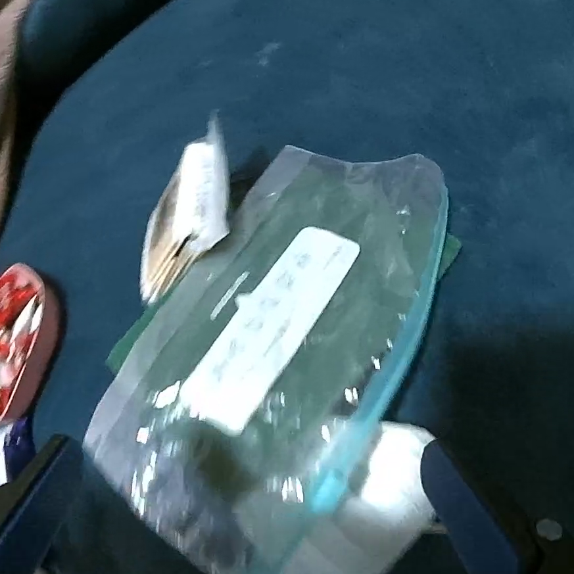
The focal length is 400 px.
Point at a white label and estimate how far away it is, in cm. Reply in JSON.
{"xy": [286, 334], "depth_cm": 15.9}
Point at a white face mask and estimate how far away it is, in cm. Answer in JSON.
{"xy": [377, 525], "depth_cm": 13.8}
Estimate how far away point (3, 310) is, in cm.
32.6
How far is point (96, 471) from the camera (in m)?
0.25
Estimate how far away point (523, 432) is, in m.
0.13
